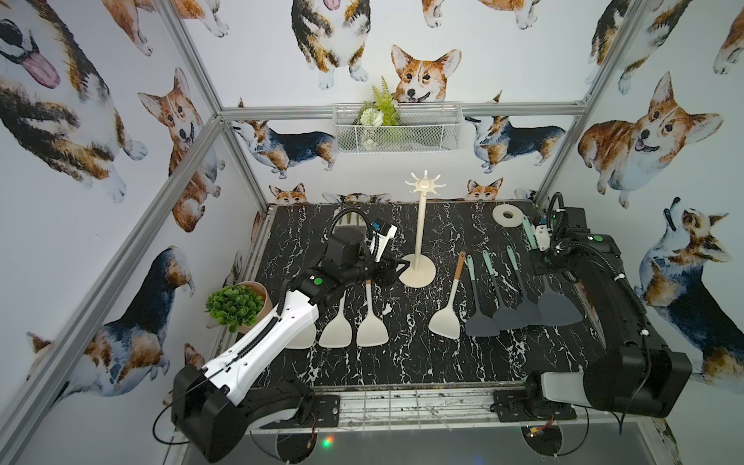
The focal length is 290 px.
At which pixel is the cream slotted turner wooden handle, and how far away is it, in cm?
(446, 322), 88.9 cm
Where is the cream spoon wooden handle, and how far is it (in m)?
(305, 339), 0.845 m
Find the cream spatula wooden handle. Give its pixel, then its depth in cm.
(338, 332), 87.0 cm
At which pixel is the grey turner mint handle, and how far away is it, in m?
(503, 317), 0.922 m
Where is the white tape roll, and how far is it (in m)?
(505, 215), 1.190 m
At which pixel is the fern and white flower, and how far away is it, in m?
(382, 111), 0.831 m
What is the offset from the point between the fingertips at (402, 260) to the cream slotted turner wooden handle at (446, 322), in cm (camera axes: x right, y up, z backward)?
14.1, -20.7, -15.1
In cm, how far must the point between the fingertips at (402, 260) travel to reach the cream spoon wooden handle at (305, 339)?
38.4
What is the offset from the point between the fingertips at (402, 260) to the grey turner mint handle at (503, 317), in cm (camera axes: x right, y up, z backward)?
32.7, -20.0, -18.4
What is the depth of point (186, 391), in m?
0.393
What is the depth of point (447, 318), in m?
0.903
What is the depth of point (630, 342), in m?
0.421
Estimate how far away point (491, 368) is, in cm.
82.2
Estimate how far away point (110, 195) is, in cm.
57.0
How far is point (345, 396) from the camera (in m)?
0.790
